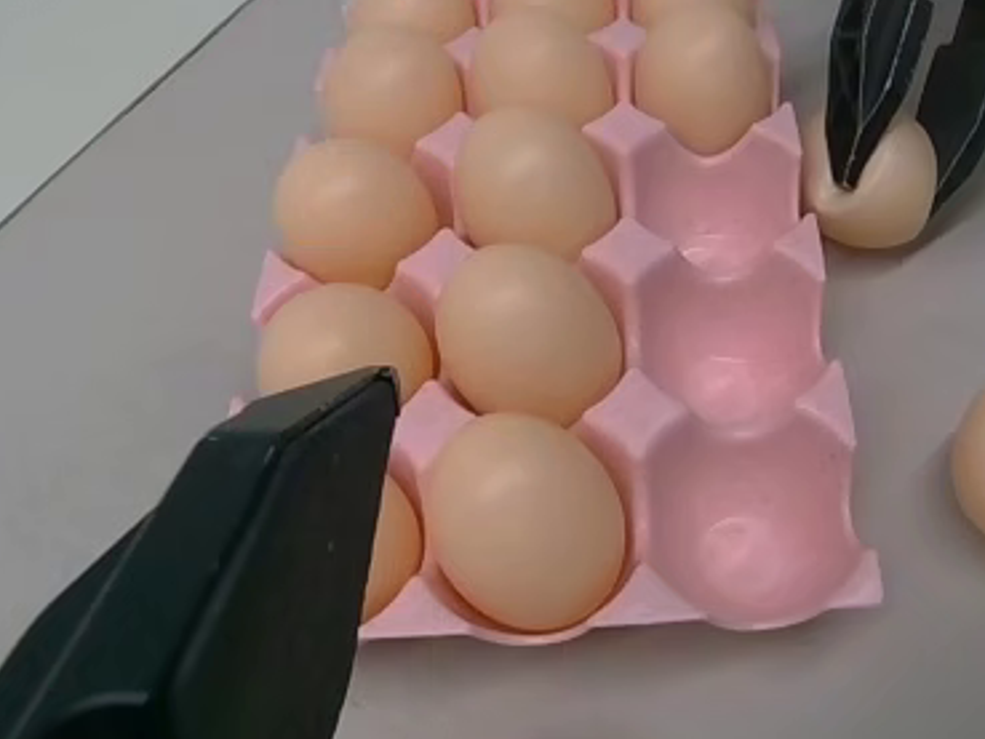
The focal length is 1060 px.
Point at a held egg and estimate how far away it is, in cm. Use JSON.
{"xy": [882, 190], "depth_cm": 26.7}
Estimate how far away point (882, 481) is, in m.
0.243
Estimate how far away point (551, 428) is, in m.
0.210
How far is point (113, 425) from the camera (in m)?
0.262
